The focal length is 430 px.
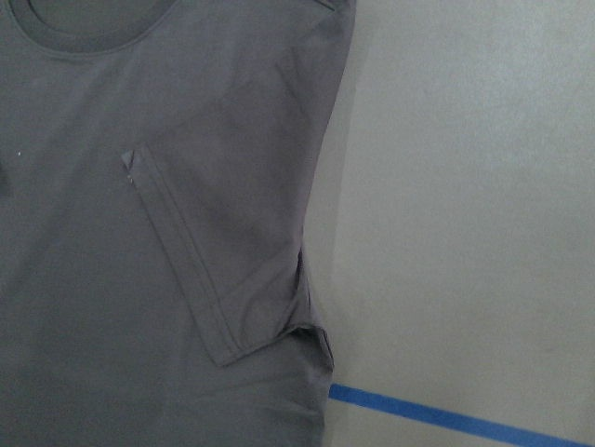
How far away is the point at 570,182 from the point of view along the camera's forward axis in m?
0.259

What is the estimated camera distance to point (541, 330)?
0.823ft

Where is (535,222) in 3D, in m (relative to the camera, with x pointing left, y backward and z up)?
(-0.143, -0.261, 0.000)

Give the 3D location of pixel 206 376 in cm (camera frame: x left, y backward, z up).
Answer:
(6.1, -28.8, -10.3)

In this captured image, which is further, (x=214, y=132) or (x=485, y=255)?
(x=214, y=132)

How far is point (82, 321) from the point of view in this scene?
314 mm

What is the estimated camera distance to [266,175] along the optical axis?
30.1cm

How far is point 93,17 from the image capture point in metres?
0.357

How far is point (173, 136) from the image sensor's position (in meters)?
0.323

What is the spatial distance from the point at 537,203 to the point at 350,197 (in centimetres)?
11.4

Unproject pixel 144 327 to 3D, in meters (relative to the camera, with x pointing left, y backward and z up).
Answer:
(0.109, -0.303, -0.074)

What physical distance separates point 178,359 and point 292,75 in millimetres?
214

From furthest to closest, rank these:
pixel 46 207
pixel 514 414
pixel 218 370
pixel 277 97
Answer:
pixel 46 207 → pixel 277 97 → pixel 218 370 → pixel 514 414

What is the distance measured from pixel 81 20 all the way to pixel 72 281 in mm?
217

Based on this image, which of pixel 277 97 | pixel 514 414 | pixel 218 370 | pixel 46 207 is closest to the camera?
pixel 514 414

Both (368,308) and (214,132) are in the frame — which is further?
(214,132)

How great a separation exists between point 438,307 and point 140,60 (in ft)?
0.941

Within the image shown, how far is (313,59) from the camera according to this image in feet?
0.998

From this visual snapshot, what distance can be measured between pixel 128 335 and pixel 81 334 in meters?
0.039

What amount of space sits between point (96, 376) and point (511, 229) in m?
0.297

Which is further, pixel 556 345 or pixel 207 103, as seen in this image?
pixel 207 103

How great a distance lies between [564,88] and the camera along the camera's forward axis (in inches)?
10.55

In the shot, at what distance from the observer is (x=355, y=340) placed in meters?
0.273
